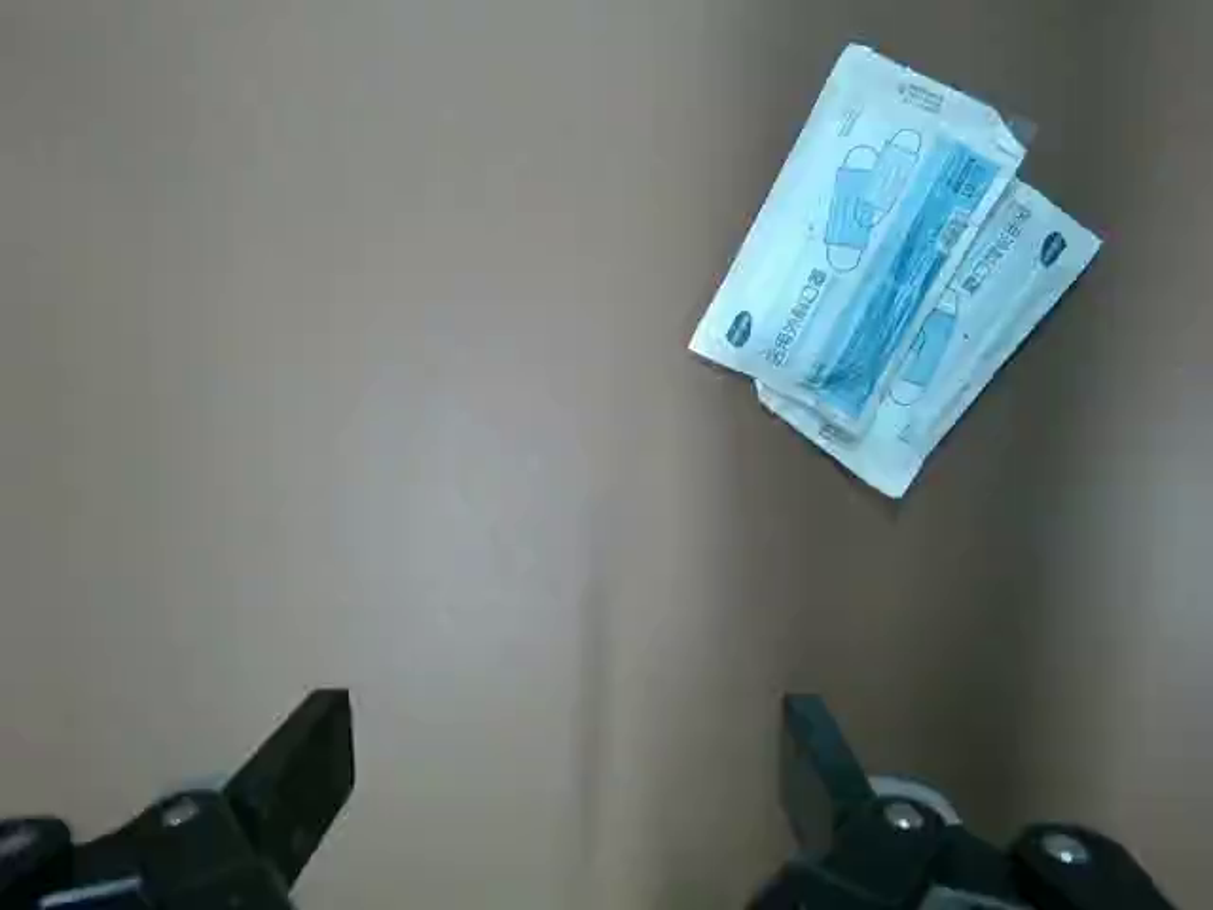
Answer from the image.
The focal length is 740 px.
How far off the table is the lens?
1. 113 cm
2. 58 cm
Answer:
2
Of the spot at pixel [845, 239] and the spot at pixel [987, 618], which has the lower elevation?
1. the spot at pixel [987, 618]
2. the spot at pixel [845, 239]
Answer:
1
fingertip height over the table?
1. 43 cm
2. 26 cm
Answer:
1
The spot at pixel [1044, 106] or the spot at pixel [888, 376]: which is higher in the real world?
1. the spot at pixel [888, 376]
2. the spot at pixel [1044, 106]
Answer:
1
